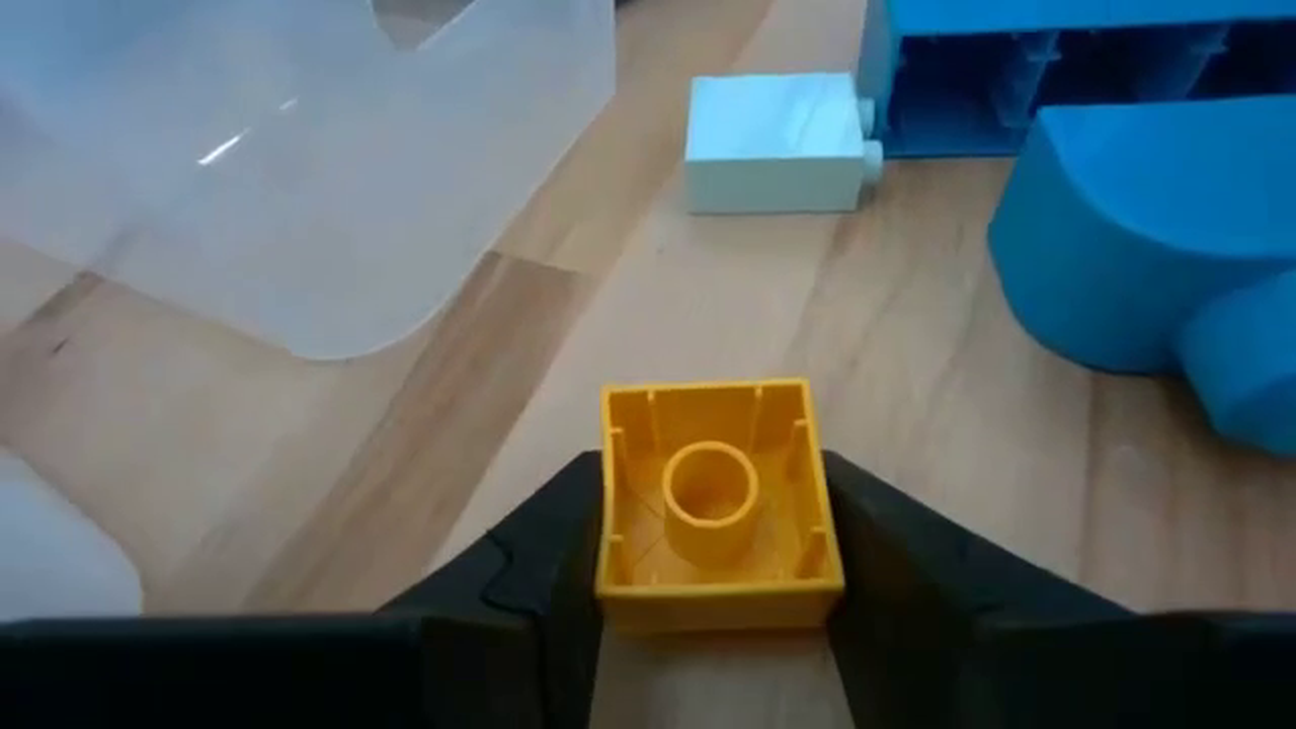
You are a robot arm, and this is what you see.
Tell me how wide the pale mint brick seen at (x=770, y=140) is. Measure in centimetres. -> 3.9 centimetres
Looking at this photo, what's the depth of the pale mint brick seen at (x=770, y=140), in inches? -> 5.7 inches
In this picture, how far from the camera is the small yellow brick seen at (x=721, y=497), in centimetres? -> 10.1 centimetres
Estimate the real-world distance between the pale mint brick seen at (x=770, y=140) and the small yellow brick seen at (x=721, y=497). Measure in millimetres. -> 84 millimetres
